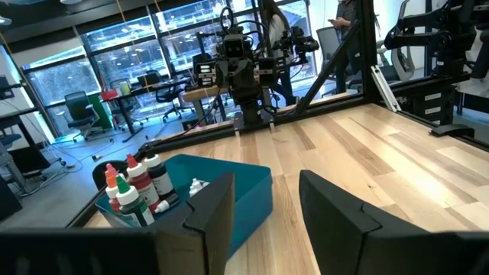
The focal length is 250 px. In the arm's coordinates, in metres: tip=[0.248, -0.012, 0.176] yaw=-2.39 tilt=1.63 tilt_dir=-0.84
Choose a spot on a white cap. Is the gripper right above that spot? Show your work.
White cap: at (126, 198)
Spot straight below the gripper: below the image
Offset right in the image: about -0.202 m
Offset up in the image: about 0.208 m
Image right, in the arm's axes = (cos(yaw), sin(yaw)) = (cos(-2.39), sin(-2.39)) = (-0.731, -0.683)
Image up, in the arm's axes = (-sin(yaw), cos(yaw)) = (0.683, -0.731)
Move = offset right * image right + offset up * image up = -0.202 * (-0.731, -0.683) + 0.208 * (0.683, -0.731) = (0.290, -0.014) m
Target = tip + move = (0.248, -0.012) + (0.290, -0.014) = (0.538, -0.026) m
Distance to move = sqrt(0.290^2 + (-0.014)^2) = 0.290 m
Lined up (within 0.02 m)? 0.290 >= 0.02, so no
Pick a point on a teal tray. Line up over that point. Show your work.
Teal tray: at (187, 167)
Spot straight below the gripper: below the image
Offset right in the image: about -0.167 m
Offset up in the image: about 0.389 m
Image right, in the arm's axes = (cos(yaw), sin(yaw)) = (cos(-2.39), sin(-2.39)) = (-0.731, -0.683)
Image up, in the arm's axes = (-sin(yaw), cos(yaw)) = (0.683, -0.731)
Move = offset right * image right + offset up * image up = -0.167 * (-0.731, -0.683) + 0.389 * (0.683, -0.731) = (0.388, -0.170) m
Target = tip + move = (0.248, -0.012) + (0.388, -0.170) = (0.636, -0.182) m
Distance to move = sqrt(0.388^2 + (-0.170)^2) = 0.424 m
Lined up before the move (within 0.02 m)? 0.424 >= 0.02, so no
